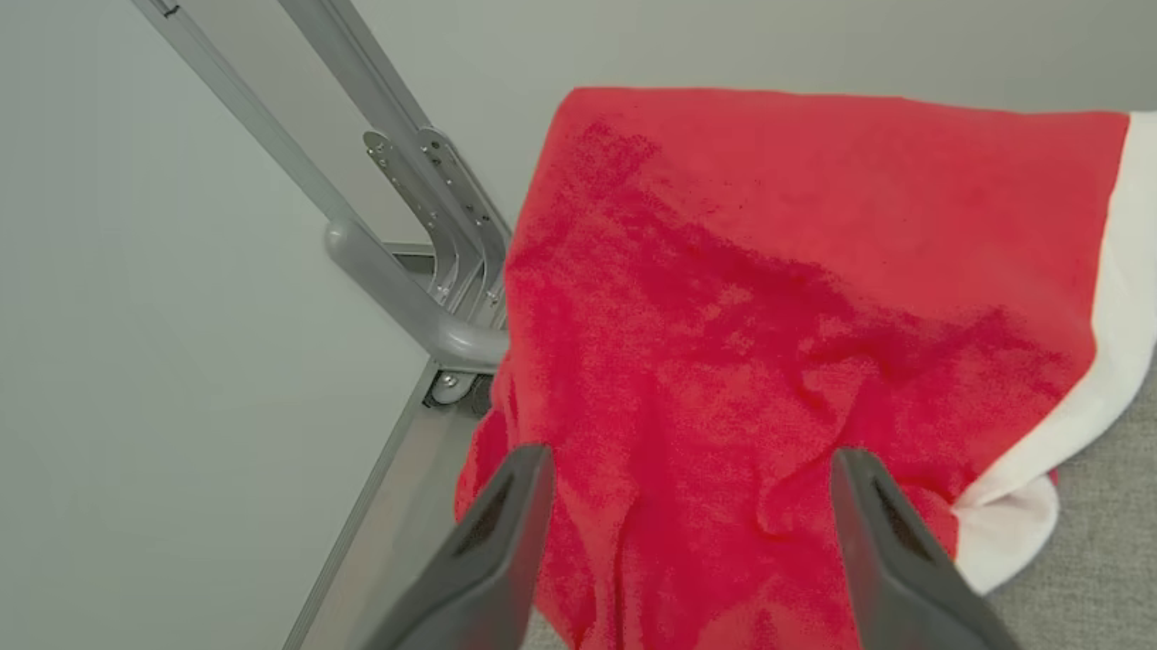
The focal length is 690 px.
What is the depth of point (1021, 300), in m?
0.170
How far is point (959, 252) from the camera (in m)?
0.172
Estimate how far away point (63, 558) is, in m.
0.431
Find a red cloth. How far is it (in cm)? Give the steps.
Position in the image: (806, 262)
Edge pixels: (511, 337), (1008, 447)
Size in the image = √((1008 − 511)² + (447 − 337)²) = 509 px
Physical size ≈ 12.5 cm
Depth = focal length × physical size / size in the image = 690 × 12.5 / 509 = 16.9 cm
